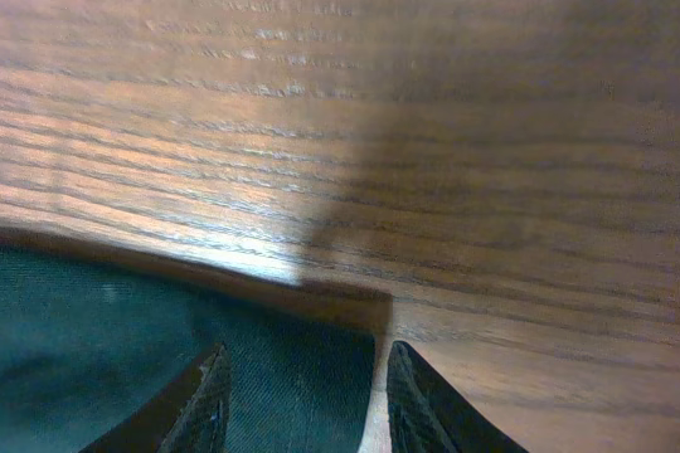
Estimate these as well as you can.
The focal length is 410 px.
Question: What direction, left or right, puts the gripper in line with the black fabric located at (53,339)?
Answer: left

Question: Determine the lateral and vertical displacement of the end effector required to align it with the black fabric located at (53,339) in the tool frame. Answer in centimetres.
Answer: 8.7 to the left and 2.1 down

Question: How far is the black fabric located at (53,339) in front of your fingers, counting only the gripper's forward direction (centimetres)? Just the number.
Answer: 3.6

